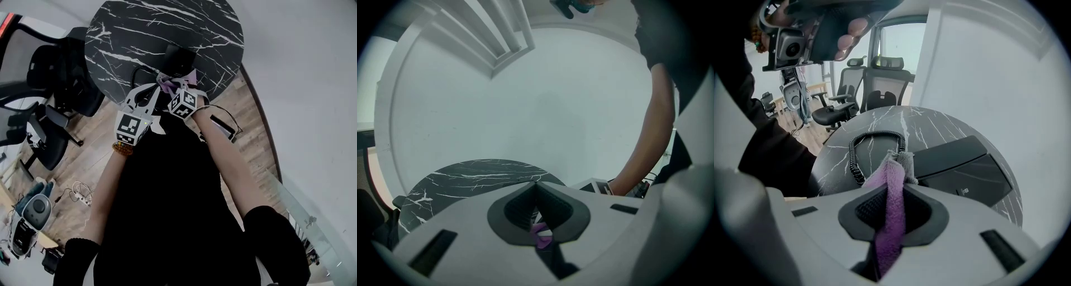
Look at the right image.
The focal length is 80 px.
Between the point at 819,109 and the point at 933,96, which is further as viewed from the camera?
the point at 819,109

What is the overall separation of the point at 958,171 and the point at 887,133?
0.203m

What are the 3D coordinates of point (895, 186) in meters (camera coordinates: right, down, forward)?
(0.003, 0.053, 0.097)

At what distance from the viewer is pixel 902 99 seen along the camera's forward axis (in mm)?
871

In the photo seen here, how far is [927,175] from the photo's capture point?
11.4 centimetres

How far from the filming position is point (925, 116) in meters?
0.424

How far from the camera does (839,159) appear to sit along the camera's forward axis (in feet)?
0.577

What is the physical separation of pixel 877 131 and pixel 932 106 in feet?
2.339

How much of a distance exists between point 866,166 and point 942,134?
0.306 meters

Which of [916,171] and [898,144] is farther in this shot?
[898,144]

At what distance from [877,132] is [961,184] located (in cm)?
23.3

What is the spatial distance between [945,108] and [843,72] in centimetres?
141.9

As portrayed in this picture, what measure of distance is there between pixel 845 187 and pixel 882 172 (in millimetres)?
88

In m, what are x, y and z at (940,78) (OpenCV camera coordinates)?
(0.401, -0.552, 0.553)

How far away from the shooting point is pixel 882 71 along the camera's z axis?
744 millimetres

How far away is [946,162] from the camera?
11.5 centimetres

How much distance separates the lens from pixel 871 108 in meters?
0.918

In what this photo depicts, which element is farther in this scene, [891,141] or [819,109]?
[819,109]

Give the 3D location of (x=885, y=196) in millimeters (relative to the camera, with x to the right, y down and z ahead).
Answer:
(-8, 65, 92)

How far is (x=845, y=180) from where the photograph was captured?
14.4 cm

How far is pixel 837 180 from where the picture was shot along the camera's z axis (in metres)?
0.140

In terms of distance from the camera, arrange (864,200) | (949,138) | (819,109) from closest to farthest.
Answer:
1. (864,200)
2. (949,138)
3. (819,109)

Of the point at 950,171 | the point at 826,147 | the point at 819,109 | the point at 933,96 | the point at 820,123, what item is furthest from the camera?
the point at 819,109
